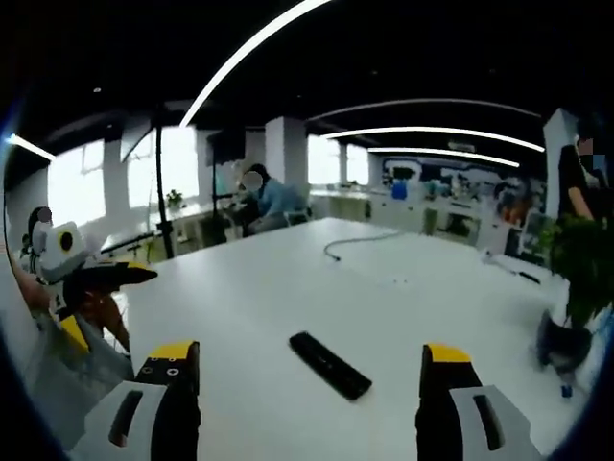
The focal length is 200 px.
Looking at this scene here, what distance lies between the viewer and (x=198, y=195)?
3.624 metres

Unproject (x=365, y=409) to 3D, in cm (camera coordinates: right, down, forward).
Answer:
(7.1, 20.2, 18.6)

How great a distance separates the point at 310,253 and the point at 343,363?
1.592 feet

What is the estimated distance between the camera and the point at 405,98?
251.4 centimetres

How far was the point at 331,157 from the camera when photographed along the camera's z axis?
5.088 m

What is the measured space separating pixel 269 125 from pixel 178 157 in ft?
6.398

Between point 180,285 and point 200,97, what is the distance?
3042mm

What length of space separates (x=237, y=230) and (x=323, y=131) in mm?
3881

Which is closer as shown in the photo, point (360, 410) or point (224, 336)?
point (360, 410)

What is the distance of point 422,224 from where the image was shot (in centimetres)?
227.4

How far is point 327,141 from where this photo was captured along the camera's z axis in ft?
16.064

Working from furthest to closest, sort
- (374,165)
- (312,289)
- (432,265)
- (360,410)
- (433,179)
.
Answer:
1. (374,165)
2. (433,179)
3. (432,265)
4. (312,289)
5. (360,410)

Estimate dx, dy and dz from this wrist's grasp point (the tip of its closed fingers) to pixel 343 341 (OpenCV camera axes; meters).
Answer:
(0.049, 0.102, 0.185)

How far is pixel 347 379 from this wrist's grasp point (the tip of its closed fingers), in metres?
0.155

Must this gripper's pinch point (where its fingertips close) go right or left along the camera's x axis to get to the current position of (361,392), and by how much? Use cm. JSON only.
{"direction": "right", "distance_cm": 5.5}

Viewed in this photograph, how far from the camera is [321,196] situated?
3.387 m

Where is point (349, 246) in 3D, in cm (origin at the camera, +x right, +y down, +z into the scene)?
(16.0, -0.5, 77.4)

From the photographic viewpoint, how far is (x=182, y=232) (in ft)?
8.413

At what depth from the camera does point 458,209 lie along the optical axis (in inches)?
82.03

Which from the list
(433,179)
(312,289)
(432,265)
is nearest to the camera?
(312,289)

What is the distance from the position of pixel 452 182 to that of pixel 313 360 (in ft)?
18.656

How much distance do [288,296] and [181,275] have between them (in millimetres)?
356

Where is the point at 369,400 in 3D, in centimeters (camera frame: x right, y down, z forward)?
(7.9, 19.8, 19.9)

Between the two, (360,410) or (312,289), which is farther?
(312,289)

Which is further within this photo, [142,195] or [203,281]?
[142,195]

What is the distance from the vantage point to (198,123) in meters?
3.126

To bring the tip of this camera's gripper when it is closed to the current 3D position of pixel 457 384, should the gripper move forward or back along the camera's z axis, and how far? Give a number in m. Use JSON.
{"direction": "back", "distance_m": 0.074}
